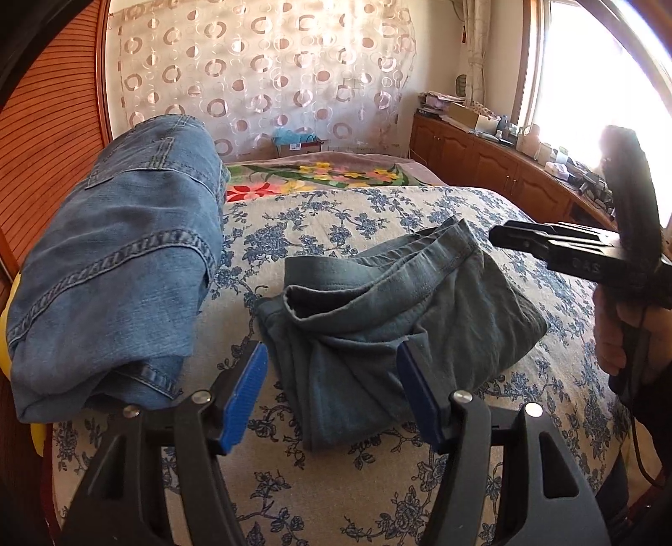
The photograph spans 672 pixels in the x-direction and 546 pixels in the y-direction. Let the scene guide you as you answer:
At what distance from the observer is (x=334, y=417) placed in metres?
0.120

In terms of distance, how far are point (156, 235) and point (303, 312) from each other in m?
0.102

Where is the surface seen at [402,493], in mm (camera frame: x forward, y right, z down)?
(104, 38, 121)

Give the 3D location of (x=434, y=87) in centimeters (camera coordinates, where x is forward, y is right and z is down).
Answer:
(167.1, 87.3, -166.6)

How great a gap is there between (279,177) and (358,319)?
1062 millimetres

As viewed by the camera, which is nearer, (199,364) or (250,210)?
(199,364)

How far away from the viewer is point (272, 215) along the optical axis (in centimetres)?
30.1

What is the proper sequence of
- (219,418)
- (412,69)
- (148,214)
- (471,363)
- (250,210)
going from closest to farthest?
(219,418)
(148,214)
(471,363)
(250,210)
(412,69)

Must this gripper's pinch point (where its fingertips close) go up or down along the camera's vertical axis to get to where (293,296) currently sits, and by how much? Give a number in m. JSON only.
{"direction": "up", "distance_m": 0.023}

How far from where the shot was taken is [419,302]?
17.2 cm

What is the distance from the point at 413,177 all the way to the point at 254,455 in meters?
1.305

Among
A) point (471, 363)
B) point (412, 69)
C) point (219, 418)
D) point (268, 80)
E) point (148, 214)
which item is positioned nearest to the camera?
point (219, 418)

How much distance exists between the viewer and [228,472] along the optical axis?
0.350 feet

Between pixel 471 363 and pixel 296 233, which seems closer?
pixel 471 363

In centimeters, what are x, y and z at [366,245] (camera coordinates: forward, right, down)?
(26.6, 3.4, -3.5)

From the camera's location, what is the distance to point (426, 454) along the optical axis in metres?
0.122

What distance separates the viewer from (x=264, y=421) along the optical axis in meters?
0.134

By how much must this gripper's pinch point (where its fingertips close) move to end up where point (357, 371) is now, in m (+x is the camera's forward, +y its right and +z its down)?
(0.007, 0.013, 0.017)

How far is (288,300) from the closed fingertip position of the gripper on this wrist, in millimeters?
52

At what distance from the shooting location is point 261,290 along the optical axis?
21.2 centimetres

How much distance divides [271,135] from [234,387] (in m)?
2.004

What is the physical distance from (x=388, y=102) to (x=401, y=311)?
7.004 ft

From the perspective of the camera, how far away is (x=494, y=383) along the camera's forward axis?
6.13 inches

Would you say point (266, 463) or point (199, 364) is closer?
point (266, 463)

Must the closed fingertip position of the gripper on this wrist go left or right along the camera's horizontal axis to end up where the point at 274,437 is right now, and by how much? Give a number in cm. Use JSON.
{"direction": "left", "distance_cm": 3.5}

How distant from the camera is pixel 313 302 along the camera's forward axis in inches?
6.60

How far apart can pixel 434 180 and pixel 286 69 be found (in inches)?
51.79
